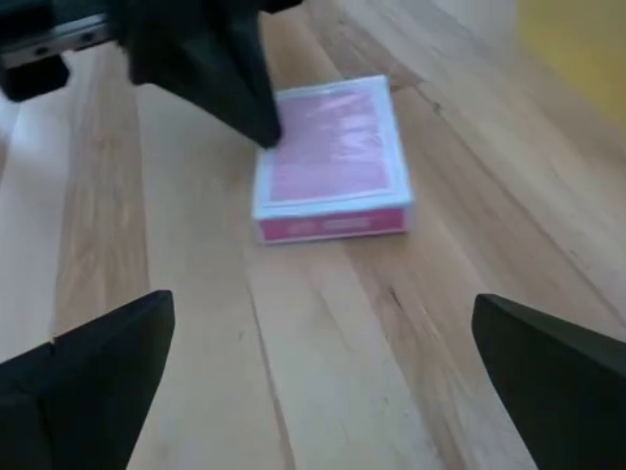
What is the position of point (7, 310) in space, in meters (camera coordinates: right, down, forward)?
(-0.142, 0.035, 0.187)

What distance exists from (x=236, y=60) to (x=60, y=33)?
2.90 inches

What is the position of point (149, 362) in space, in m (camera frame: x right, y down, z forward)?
(-0.036, 0.028, 0.090)

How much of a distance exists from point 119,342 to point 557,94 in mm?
239

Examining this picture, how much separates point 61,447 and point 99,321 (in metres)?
0.027

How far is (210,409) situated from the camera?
14.9 cm

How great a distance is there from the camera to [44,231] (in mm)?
216

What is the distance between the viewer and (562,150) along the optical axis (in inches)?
7.97

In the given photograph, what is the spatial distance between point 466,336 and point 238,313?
8.7cm

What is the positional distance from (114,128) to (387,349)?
0.721 feet

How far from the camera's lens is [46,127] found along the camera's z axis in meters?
0.278

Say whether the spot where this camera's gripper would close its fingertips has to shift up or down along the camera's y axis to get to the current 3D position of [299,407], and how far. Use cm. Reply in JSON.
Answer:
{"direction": "down", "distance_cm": 4.1}

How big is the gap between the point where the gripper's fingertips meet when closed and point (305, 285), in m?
0.067

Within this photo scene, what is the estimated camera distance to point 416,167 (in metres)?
0.208

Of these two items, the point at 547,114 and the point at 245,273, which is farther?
the point at 547,114

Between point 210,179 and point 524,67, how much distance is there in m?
0.186

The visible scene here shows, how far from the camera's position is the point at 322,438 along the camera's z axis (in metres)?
0.139

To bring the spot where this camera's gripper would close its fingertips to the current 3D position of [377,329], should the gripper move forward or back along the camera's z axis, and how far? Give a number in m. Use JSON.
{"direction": "forward", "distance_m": 0.051}

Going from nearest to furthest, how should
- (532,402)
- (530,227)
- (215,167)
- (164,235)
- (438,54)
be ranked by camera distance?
(532,402) < (530,227) < (164,235) < (215,167) < (438,54)

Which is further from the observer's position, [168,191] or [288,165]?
[168,191]

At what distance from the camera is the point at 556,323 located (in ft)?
0.297

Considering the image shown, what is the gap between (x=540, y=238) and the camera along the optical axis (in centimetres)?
17.6

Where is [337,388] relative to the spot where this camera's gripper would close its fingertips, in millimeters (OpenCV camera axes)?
(5, 35, 39)

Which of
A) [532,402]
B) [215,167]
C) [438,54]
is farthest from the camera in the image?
[438,54]

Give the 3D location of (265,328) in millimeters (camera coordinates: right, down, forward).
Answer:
(-19, 37, 166)

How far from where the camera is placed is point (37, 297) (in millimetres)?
190

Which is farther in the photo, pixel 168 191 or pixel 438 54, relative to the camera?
pixel 438 54
